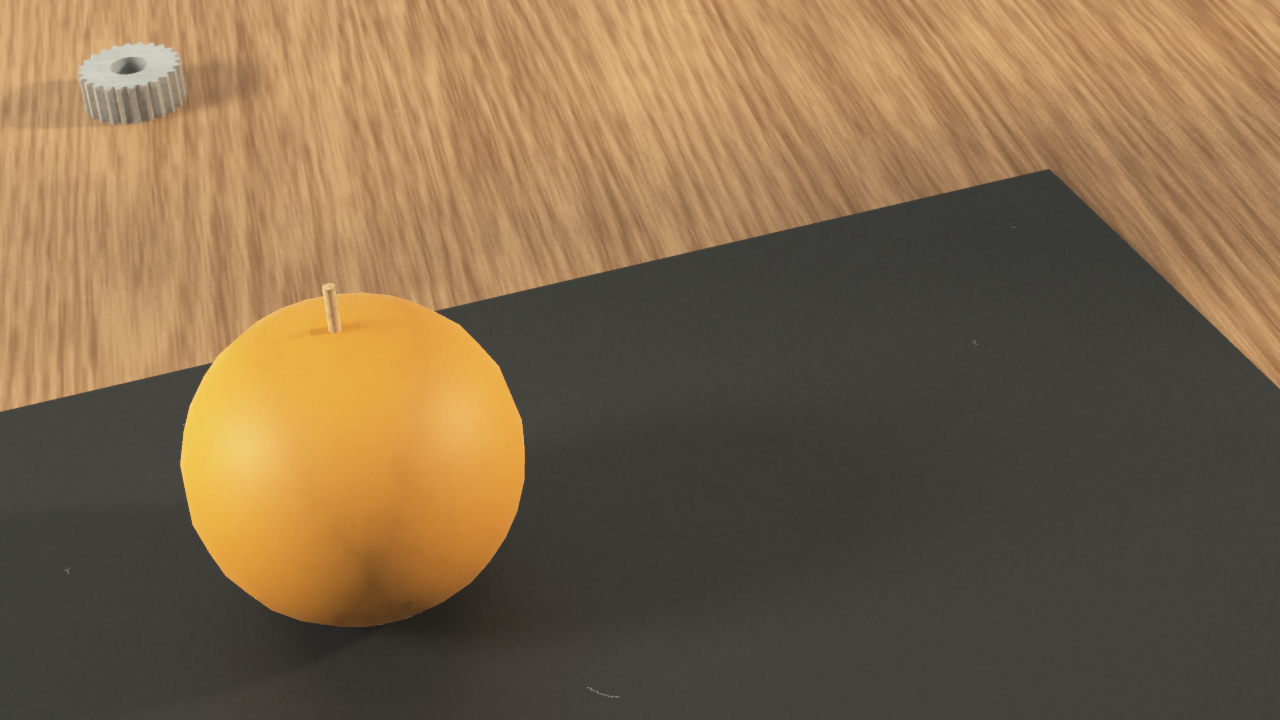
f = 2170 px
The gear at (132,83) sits 63.3 centimetres from the camera.
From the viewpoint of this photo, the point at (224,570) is 43.5 centimetres away.
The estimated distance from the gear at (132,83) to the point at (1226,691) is 36.6 centimetres.
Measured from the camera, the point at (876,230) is 56.9 centimetres away.
